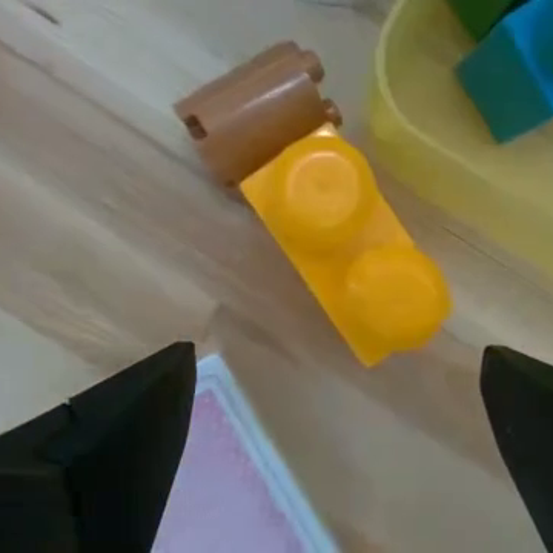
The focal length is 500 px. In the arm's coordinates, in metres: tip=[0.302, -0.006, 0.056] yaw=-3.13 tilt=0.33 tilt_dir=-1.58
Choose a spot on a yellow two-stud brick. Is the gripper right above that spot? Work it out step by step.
Yellow two-stud brick: at (349, 252)
Where the gripper would land: (322, 326)
Offset right in the picture ~ 0.003 m
Offset up in the picture ~ 0.025 m
Picture right, in the arm's axes = (cos(yaw), sin(yaw)) = (cos(-3.13), sin(-3.13)) = (-1.000, -0.012)
Picture up, in the arm's axes = (-sin(yaw), cos(yaw)) = (0.012, -1.000)
Move = offset right * picture right + offset up * picture up = 0.003 * (-1.000, -0.012) + 0.025 * (0.012, -1.000) = (-0.003, -0.025) m
Target = tip + move = (0.302, -0.006) + (-0.003, -0.025) = (0.299, -0.031) m
Length of the move = sqrt((-0.003)**2 + (-0.025)**2) = 0.025 m
Lined up (within 0.02 m)? 0.025 >= 0.02, so no
